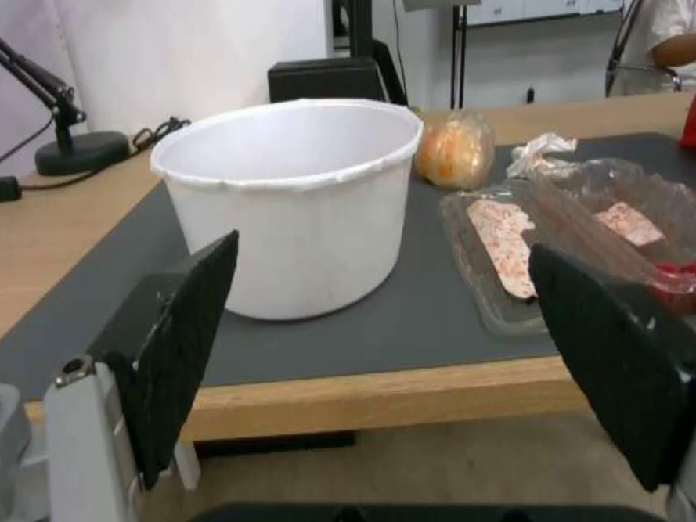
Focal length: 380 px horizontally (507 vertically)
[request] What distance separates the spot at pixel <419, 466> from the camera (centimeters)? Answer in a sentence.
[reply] The spot at pixel <419, 466> has a depth from the camera of 112.1cm.
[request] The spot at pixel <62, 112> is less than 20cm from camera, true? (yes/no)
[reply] No
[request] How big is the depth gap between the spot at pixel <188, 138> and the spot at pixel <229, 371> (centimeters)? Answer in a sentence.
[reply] Depth-wise, the spot at pixel <188, 138> exceeds the spot at pixel <229, 371> by 8.6cm.
